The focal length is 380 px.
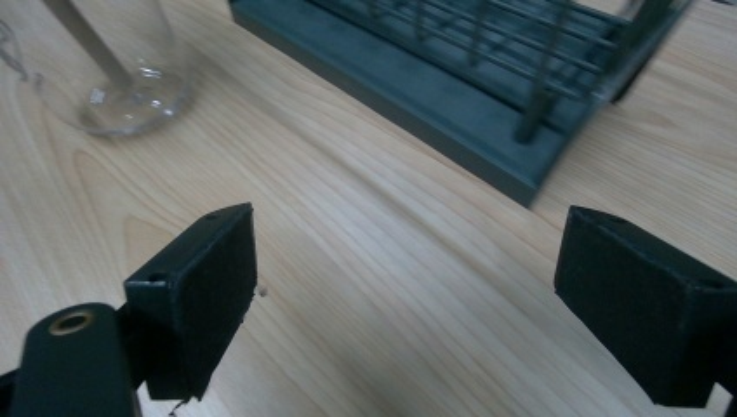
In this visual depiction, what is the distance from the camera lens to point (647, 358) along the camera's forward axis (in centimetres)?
6.9

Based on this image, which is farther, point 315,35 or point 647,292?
point 315,35

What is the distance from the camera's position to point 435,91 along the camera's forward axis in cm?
18.4

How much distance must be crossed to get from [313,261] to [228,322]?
0.250 ft

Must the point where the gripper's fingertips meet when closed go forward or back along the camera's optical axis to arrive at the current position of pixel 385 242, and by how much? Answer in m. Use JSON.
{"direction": "forward", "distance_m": 0.046}

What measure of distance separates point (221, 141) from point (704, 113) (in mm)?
251

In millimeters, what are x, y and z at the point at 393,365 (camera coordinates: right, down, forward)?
(9, 55, 131)

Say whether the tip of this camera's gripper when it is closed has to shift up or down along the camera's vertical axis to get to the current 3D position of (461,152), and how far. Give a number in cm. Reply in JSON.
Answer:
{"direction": "up", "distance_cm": 3.2}

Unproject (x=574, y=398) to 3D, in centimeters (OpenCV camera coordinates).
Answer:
(6.8, 6.3, 12.4)

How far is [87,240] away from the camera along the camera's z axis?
0.163 metres

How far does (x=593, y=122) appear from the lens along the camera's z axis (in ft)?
0.637

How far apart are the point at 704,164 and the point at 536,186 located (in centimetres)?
9.2

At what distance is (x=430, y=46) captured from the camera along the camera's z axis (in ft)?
0.638

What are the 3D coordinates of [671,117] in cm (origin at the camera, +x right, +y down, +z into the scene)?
(15.8, -4.7, 19.5)

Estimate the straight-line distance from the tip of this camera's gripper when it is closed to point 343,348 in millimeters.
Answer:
52

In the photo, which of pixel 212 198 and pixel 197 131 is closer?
pixel 212 198

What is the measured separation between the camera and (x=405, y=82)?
19.0 centimetres

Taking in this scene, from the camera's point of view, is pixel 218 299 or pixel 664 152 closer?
pixel 218 299

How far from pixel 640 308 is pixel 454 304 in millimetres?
77

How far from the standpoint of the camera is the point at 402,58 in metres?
0.197

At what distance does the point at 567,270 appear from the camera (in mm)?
89

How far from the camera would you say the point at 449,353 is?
0.436 ft

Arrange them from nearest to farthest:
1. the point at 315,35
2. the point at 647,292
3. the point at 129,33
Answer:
1. the point at 647,292
2. the point at 129,33
3. the point at 315,35

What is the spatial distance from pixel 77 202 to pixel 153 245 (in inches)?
1.97

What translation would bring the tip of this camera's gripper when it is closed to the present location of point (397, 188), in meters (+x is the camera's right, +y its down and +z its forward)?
(0.005, -0.016, 0.061)

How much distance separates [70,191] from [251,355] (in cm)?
12.5

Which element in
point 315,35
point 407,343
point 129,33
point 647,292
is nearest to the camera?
point 647,292
